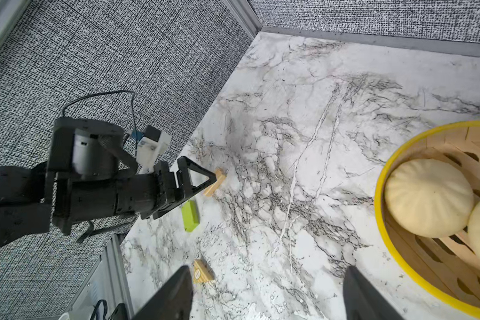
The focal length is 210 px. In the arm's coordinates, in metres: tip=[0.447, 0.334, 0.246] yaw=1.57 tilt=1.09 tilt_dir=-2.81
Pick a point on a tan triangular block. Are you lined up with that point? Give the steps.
Tan triangular block: pixel (202, 272)
Spot straight below the gripper: (365, 283)
Gap right in the image ≈ -0.276 m
Gap up in the image ≈ 0.020 m
Image right, in the arm's axes = (cos(yaw), sin(yaw)) = (cos(1.57), sin(1.57)) = (0.001, 1.000)
Image up, in the arm's axes = (-sin(yaw), cos(yaw)) = (-1.000, 0.001)
Move = gap right × image right + gap up × image up = -0.276 × (0.001, 1.000) + 0.020 × (-1.000, 0.001) = (-0.020, -0.276) m
Target = tip + move = (0.447, 0.334) + (-0.020, -0.276) = (0.427, 0.058) m
Length of the move = √((-0.020)² + (-0.276)²) = 0.277 m
Lined up (within 0.02 m)? 0.277 ≥ 0.02, so no
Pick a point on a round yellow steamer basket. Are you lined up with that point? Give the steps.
Round yellow steamer basket: pixel (380, 200)
Spot straight below the gripper: (365, 283)
Gap right in the image ≈ 0.043 m
Gap up in the image ≈ 0.072 m
Image right, in the arm's axes = (cos(yaw), sin(yaw)) = (cos(1.57), sin(1.57)) = (0.001, 1.000)
Image up, in the arm's axes = (-sin(yaw), cos(yaw)) = (-1.000, 0.001)
Move = gap right × image right + gap up × image up = 0.043 × (0.001, 1.000) + 0.072 × (-1.000, 0.001) = (-0.072, 0.043) m
Target = tip + move = (0.447, 0.334) + (-0.072, 0.043) = (0.375, 0.377) m
Length of the move = √((-0.072)² + 0.043²) = 0.084 m
Lined up (within 0.02 m)? 0.084 ≥ 0.02, so no
